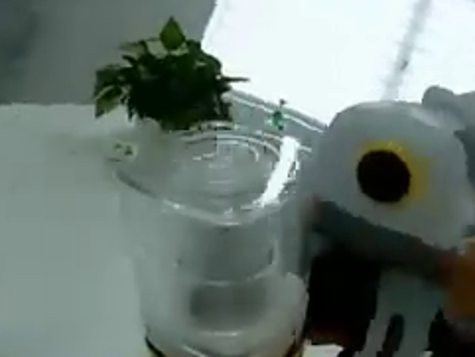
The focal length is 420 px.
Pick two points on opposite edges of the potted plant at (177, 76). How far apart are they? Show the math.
Actual size ≈ 29.9 cm
Edge pixels: (119, 63), (229, 88)
Apparent size = √((229 − 119)² + (88 − 63)²) = 113 px
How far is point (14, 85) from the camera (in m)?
2.999
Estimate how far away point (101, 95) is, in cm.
108.9
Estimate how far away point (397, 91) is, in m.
2.227
